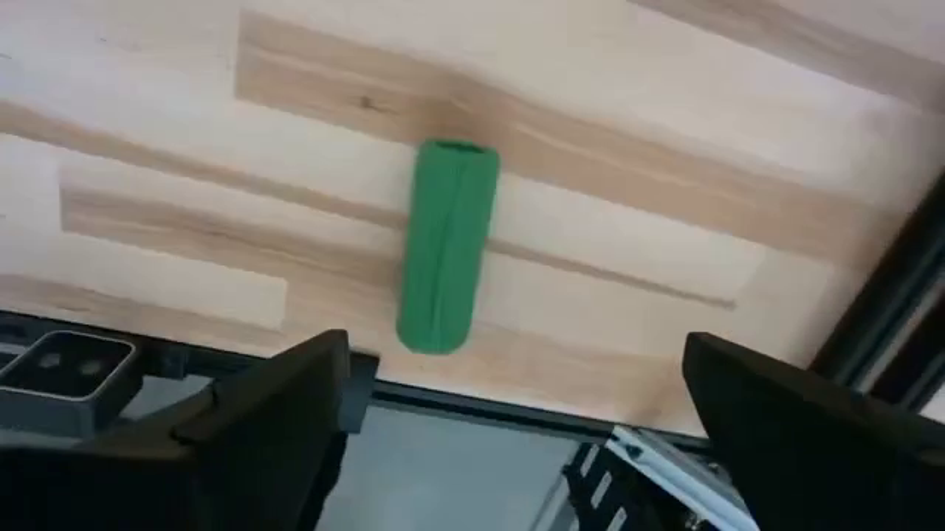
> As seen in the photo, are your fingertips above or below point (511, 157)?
Below.
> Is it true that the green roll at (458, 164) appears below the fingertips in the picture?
No.
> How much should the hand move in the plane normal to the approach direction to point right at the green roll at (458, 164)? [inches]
Left: 0.7 inches, then up: 1.0 inches.
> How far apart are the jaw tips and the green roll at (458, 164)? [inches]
About 4.6 inches.
